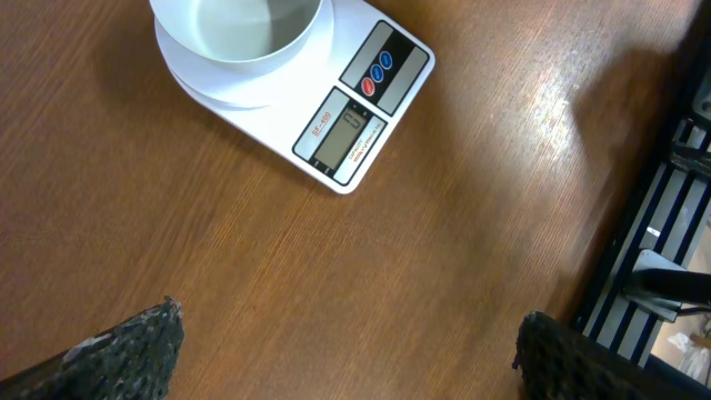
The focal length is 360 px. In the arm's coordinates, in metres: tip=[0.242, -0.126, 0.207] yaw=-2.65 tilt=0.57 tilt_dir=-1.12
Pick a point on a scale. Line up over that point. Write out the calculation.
Scale: pixel (319, 109)
Going straight down, the gripper lands at: (347, 268)
Offset right in the image ≈ -0.025 m
Offset up in the image ≈ 0.133 m
Image right, in the arm's axes = (cos(yaw), sin(yaw)) = (cos(-2.65), sin(-2.65)) = (-0.882, -0.472)
Image up, in the arm's axes = (-sin(yaw), cos(yaw)) = (0.472, -0.882)
Move = offset right × image right + offset up × image up = -0.025 × (-0.882, -0.472) + 0.133 × (0.472, -0.882) = (0.085, -0.106) m
Goal = tip + move = (0.242, -0.126) + (0.085, -0.106) = (0.327, -0.232) m
Distance to move = √(0.085² + (-0.106)²) = 0.136 m
Lined up before moving (within 0.02 m)? 0.136 ≥ 0.02, so no
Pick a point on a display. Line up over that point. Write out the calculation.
Display: pixel (349, 126)
Going straight down, the gripper lands at: (347, 268)
Offset right in the image ≈ 0.000 m
Offset up in the image ≈ 0.120 m
Image right, in the arm's axes = (cos(yaw), sin(yaw)) = (cos(-2.65), sin(-2.65)) = (-0.882, -0.472)
Image up, in the arm's axes = (-sin(yaw), cos(yaw)) = (0.472, -0.882)
Move = offset right × image right + offset up × image up = 0.000 × (-0.882, -0.472) + 0.120 × (0.472, -0.882) = (0.057, -0.106) m
Goal = tip + move = (0.242, -0.126) + (0.057, -0.106) = (0.299, -0.232) m
Distance to move = √(0.057² + (-0.106)²) = 0.120 m
Lined up before moving (within 0.02 m)? 0.120 ≥ 0.02, so no
